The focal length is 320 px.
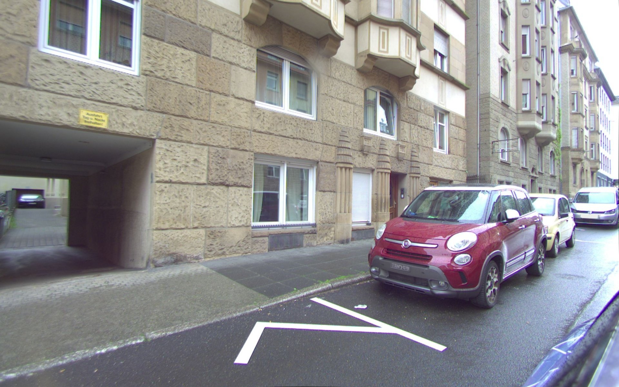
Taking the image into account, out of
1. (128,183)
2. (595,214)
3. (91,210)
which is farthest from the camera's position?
(595,214)

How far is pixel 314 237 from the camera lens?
27.4 ft

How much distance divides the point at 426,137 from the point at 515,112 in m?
10.8

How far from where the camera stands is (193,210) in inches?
249

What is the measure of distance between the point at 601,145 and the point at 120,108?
160 feet

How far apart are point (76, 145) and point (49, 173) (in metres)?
6.81

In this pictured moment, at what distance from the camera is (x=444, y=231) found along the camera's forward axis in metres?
4.29

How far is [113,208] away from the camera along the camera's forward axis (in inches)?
342

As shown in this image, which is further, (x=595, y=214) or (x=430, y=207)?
(x=595, y=214)

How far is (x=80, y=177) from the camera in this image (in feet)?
41.9

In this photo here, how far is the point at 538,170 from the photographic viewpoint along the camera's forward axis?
71.6ft

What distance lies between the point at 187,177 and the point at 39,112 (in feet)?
7.84

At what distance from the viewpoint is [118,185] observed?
27.4 feet

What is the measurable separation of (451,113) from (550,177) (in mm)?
16048

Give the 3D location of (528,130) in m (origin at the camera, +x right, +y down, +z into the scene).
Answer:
(13.69, -3.49, 19.60)

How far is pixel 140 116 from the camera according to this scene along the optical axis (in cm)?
569

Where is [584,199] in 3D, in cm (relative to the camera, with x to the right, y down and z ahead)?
(1406, 47, 1615)

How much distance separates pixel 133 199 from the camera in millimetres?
7031

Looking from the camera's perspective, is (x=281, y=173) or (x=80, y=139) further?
(x=281, y=173)

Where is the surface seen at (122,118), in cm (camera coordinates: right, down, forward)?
(-313, -117, 548)

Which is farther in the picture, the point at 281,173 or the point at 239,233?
the point at 281,173

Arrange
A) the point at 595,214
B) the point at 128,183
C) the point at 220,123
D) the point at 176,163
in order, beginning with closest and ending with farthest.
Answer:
1. the point at 176,163
2. the point at 220,123
3. the point at 128,183
4. the point at 595,214

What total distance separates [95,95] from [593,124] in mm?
48840
